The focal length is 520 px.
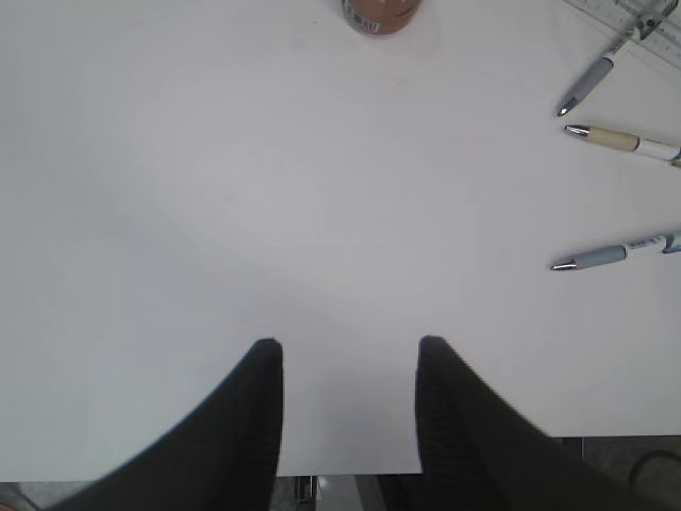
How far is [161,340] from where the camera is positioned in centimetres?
37.1

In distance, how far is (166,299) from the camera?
37.2cm

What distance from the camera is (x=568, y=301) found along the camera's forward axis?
15.62 inches

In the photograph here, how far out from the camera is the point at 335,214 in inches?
15.05

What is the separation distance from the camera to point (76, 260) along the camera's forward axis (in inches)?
14.43

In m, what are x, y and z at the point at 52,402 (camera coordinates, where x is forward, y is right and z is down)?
(0.365, -0.199, 0.113)

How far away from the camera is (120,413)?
369 millimetres

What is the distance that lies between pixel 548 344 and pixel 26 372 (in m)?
0.374

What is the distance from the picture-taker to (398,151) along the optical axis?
38.7cm

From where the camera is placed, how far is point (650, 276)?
403 millimetres

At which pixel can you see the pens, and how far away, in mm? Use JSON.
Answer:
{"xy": [627, 139], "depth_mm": 393}

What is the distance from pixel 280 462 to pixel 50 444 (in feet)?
0.521

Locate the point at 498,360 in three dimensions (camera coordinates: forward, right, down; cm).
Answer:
(39.2, 11.8, 9.0)

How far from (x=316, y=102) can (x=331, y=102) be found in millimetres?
11

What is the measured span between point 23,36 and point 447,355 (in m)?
0.389
